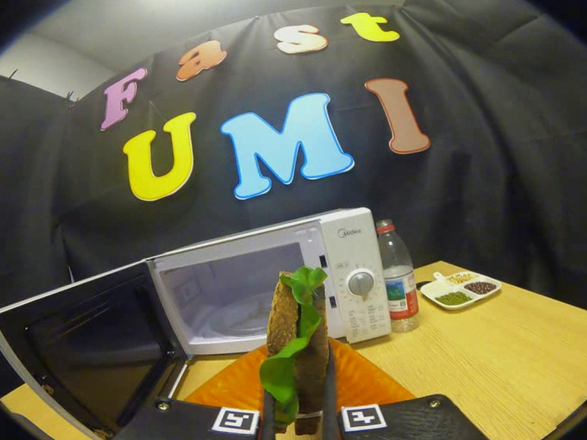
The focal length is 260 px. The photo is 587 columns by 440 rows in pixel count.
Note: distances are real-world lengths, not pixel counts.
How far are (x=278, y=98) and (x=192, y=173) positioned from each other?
1.203 feet

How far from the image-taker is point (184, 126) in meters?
0.730

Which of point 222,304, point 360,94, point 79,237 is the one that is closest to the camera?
point 222,304

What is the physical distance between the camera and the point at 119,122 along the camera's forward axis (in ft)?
2.558

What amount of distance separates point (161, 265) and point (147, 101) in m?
0.801

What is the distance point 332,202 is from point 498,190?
0.541 meters

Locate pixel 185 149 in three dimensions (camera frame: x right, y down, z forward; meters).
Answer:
(-0.336, -0.259, 0.723)

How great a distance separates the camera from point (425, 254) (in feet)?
2.195

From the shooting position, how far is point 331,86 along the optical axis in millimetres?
679

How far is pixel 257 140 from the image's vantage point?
0.699m

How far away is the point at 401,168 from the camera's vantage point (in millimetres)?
663

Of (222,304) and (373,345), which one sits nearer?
(373,345)

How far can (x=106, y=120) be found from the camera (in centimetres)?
79.4

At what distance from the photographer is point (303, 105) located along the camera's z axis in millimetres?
683

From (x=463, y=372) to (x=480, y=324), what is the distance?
0.122 meters

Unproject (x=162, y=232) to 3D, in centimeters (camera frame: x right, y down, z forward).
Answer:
(-41.2, 3.6, 73.2)

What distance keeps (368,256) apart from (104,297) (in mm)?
373

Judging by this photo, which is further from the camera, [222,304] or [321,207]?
[321,207]

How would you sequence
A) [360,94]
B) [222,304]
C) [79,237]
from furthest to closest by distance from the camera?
[79,237], [360,94], [222,304]

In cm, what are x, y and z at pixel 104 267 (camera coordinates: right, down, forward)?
(-70.9, 18.2, 75.3)

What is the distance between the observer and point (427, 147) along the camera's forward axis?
652 millimetres

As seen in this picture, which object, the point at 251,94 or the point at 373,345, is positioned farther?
the point at 251,94

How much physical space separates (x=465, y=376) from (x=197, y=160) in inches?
32.96
